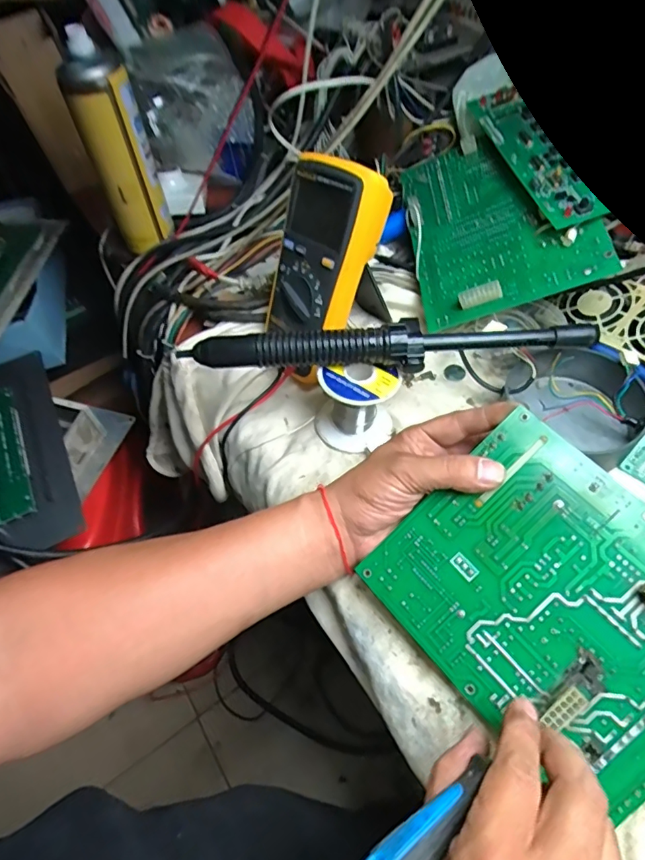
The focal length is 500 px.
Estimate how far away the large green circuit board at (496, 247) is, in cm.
47.1
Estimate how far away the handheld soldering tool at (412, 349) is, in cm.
37.8
